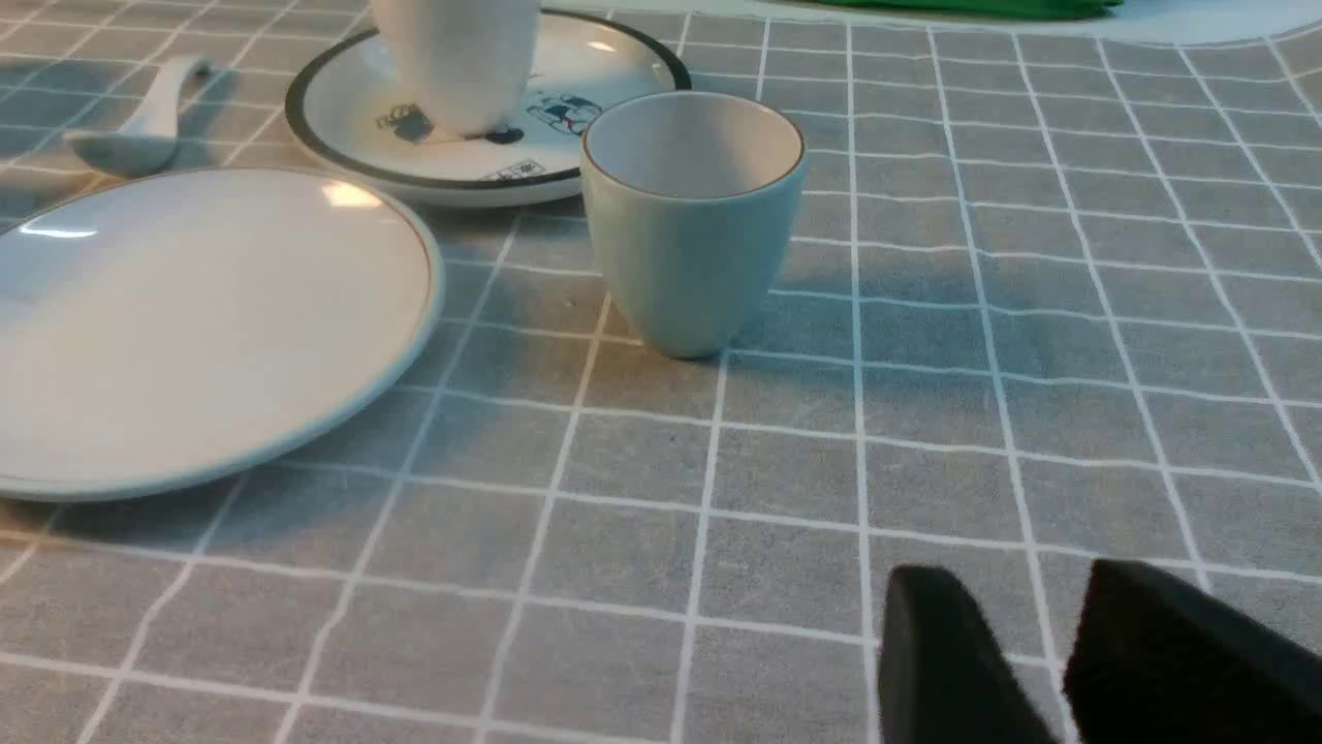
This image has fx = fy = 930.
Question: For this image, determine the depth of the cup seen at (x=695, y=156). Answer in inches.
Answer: about 13.6 in

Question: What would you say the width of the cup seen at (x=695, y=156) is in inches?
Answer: about 2.7 in

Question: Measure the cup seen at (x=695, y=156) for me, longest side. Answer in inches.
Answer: about 3.7 in

